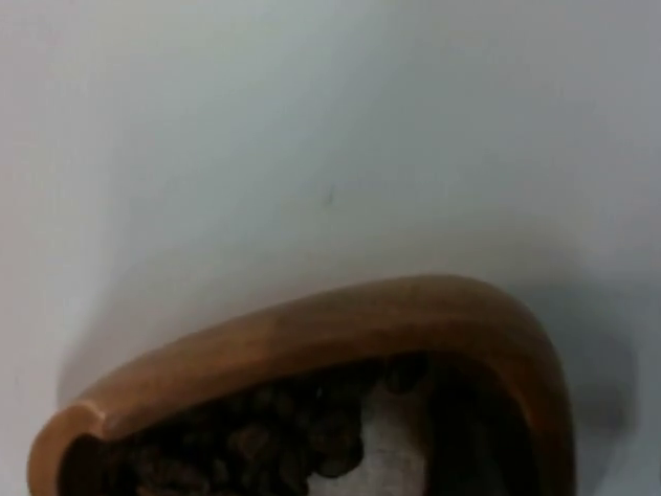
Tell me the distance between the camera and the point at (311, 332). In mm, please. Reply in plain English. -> Around 104 mm.
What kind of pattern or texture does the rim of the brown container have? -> Smooth, like polished wood
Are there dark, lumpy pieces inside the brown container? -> Yes, there are dark, lumpy pieces inside it.
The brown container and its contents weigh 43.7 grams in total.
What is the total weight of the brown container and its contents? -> 43.7 grams
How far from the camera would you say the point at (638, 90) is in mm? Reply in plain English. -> Estimated at 119 mm.
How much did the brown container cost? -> Can't tell from the photo
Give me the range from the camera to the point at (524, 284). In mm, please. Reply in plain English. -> The point at (524, 284) sits about 125 mm away.
